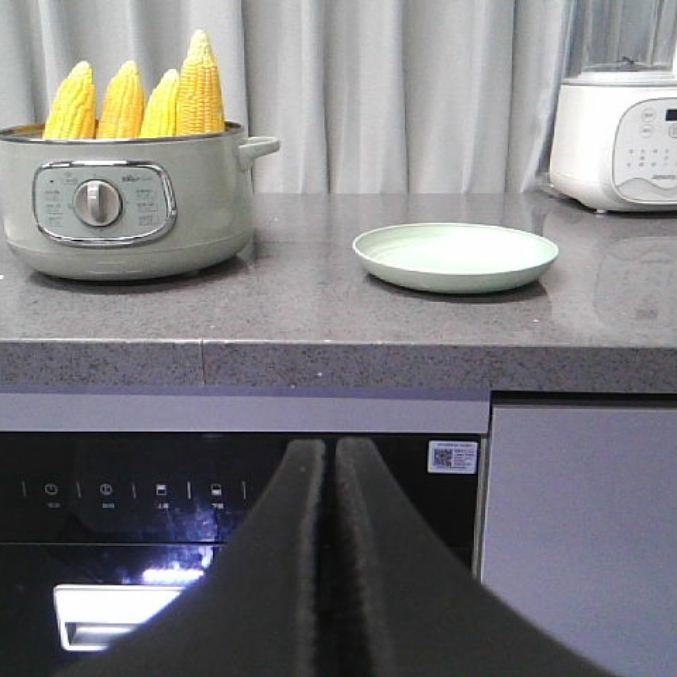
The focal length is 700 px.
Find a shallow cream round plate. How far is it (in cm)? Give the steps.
Position in the image: (428, 257)
Edges: (360, 258), (554, 258)
Span in the image = 554 - 360 = 194 px
Actual span ~ 18.4 cm
Distance = focal length * actual span / span in the image = 700 * 18.4 / 194 = 66.4 cm
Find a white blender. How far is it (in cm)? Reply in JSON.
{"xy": [641, 134], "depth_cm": 88.3}
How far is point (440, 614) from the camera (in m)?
0.069
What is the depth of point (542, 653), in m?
0.062
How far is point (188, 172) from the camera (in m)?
0.630
